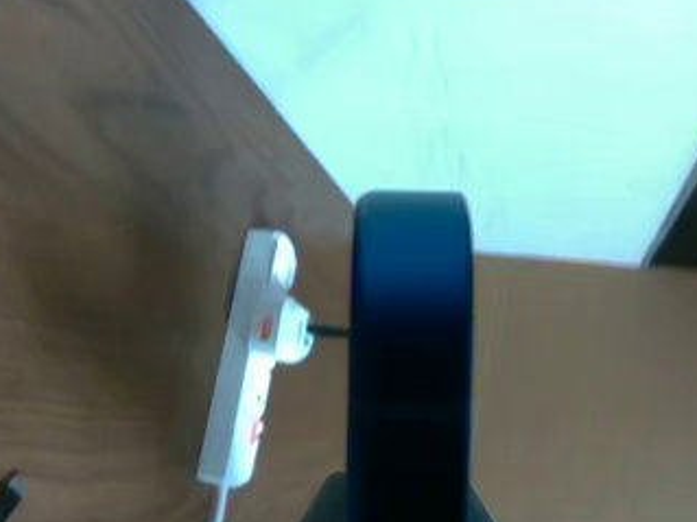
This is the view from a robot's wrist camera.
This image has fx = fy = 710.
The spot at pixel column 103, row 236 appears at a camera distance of 410 mm.
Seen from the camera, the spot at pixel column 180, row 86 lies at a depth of 471 mm.
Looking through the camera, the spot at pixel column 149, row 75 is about 437 mm away.
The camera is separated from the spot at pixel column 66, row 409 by 394 mm.
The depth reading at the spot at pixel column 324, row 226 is 780 mm.
